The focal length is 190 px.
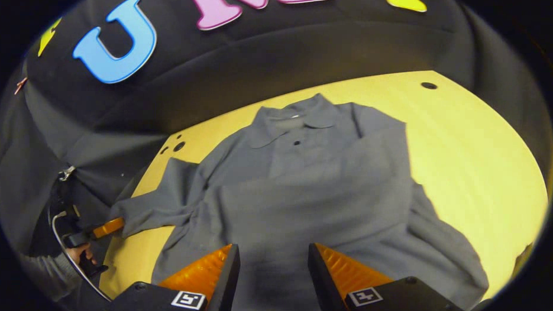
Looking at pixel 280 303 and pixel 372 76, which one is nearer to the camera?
pixel 280 303

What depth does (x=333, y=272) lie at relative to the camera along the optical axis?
0.090m

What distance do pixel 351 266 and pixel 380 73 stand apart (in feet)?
2.111

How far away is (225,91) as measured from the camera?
55.6cm

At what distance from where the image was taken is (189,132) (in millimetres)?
663

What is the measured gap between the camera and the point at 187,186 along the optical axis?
15.15 inches

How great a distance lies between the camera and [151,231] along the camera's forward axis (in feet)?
1.088

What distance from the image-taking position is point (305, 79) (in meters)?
0.540

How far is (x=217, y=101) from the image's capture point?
587 millimetres

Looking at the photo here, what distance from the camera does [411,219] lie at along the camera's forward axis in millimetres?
175

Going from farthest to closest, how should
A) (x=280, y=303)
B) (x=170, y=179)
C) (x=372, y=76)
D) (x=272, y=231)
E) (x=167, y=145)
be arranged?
(x=167, y=145), (x=372, y=76), (x=170, y=179), (x=272, y=231), (x=280, y=303)

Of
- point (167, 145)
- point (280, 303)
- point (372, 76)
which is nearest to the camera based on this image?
point (280, 303)

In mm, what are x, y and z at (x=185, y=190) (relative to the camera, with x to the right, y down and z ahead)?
(-201, 85, 376)

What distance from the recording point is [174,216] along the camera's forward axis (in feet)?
1.084

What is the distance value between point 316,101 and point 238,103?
0.889 ft

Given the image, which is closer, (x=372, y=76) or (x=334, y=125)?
(x=334, y=125)

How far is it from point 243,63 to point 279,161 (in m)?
0.343

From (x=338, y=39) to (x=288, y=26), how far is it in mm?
142

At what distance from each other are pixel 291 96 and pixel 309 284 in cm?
55.6

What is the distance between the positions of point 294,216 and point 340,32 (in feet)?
1.729

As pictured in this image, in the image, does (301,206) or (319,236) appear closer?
(319,236)

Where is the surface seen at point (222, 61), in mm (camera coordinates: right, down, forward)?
(-147, -305, 458)

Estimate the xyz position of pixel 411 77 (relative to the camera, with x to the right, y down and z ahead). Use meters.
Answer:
(0.442, -0.298, 0.451)
